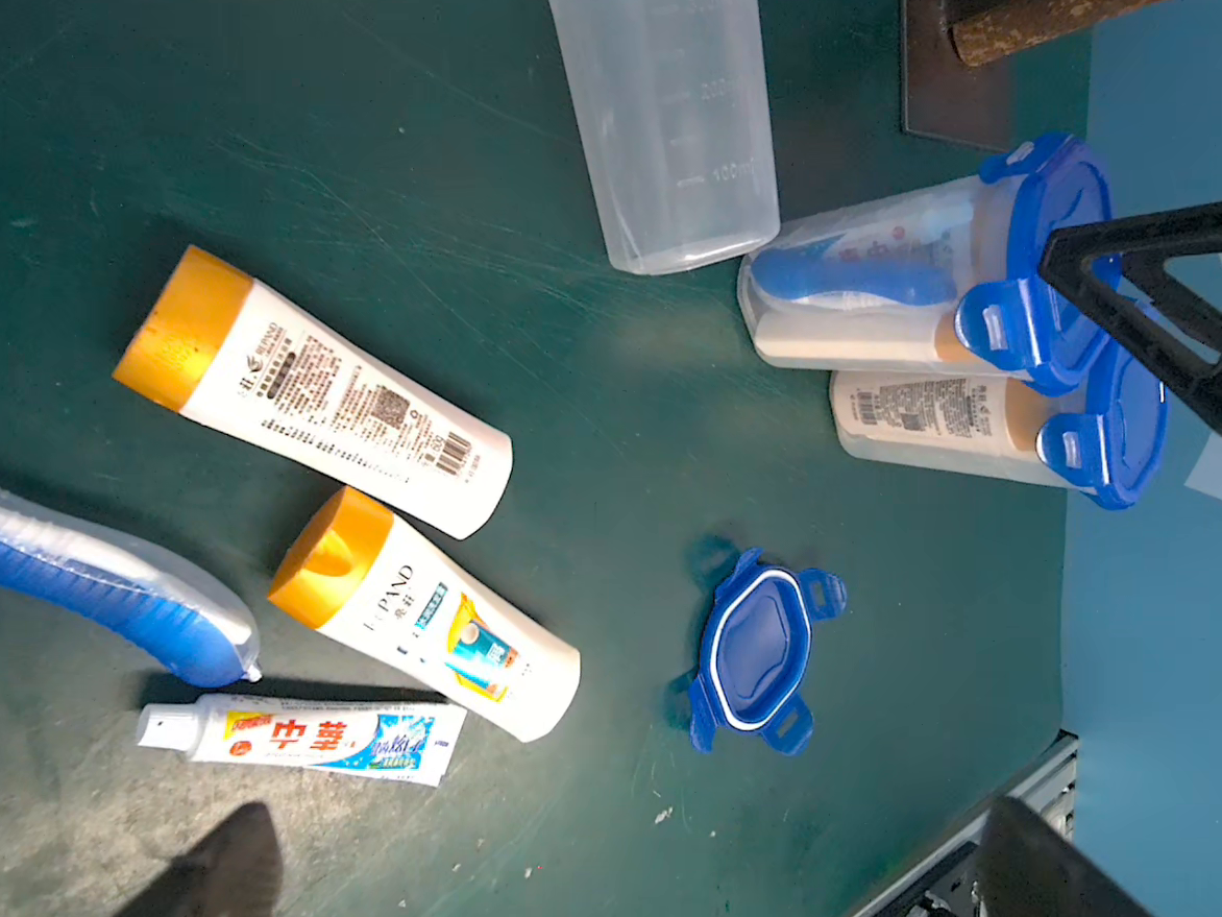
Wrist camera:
If I'm looking through this camera, how far away is the blue lid at (x=1021, y=324) (mm)? Just the number. 256
Estimate how far from the lens the white bottle at (x=228, y=355) is. Give it in mm. Just the number. 197
How long is the white bottle at (x=228, y=355) at its longest point (mm)? Just the number. 117
How far apart, point to point, are the white bottle at (x=228, y=355) and the blue lid at (x=1021, y=324) (mm)? Just the number. 264
